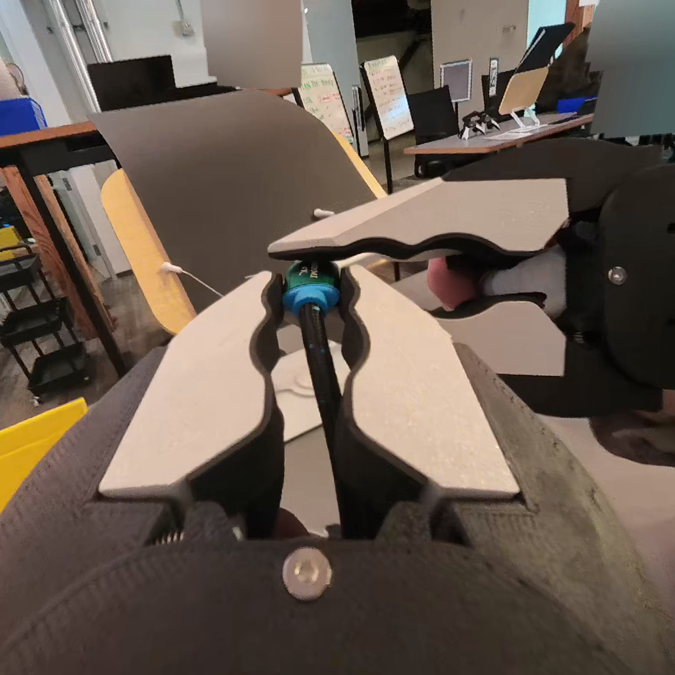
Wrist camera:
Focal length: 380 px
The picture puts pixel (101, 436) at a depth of 6.9 cm.
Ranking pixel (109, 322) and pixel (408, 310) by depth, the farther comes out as pixel (109, 322).
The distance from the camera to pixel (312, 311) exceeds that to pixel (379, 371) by 3.0 cm.
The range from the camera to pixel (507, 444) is 7.4 cm.
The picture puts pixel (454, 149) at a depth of 232.6 cm.
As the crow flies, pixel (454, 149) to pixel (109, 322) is 250.9 cm.
